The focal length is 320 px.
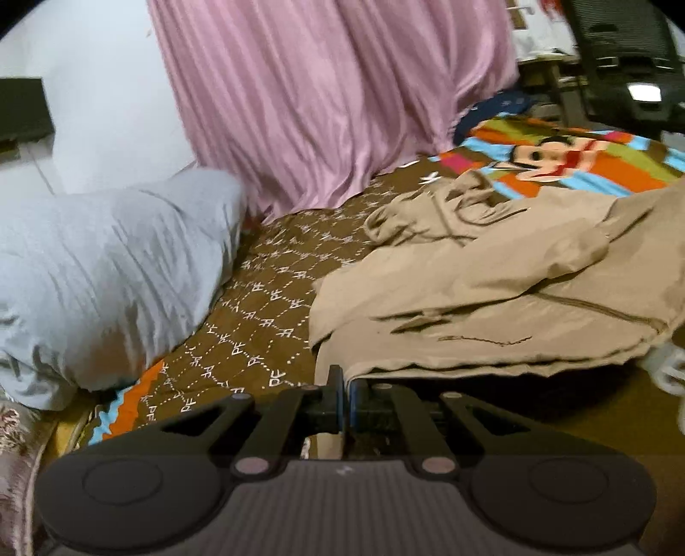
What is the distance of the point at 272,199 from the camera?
52.78 inches

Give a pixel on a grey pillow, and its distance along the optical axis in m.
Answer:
(99, 274), 0.507 m

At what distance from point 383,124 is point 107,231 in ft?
3.750

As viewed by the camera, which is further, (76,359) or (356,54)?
(356,54)

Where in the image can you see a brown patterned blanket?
[266, 300]

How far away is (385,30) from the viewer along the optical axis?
40.23 inches

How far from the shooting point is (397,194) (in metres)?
0.905

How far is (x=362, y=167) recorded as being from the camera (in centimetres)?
109.0

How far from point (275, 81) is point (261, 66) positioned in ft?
0.359

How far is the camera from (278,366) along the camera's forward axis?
460 millimetres

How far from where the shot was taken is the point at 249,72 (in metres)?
1.025

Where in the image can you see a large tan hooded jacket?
(492, 287)

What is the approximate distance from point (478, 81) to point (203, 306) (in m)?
1.554

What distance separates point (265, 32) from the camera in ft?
2.841

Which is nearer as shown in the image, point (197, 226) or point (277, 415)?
point (277, 415)

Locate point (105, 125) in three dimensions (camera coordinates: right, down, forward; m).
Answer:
(-1.229, -0.875, 1.084)

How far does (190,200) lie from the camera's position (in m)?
0.835

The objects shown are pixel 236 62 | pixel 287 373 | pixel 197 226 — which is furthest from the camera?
pixel 236 62

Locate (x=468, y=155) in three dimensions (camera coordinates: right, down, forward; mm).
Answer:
(429, -499, 979)

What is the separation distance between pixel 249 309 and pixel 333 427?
1.979ft
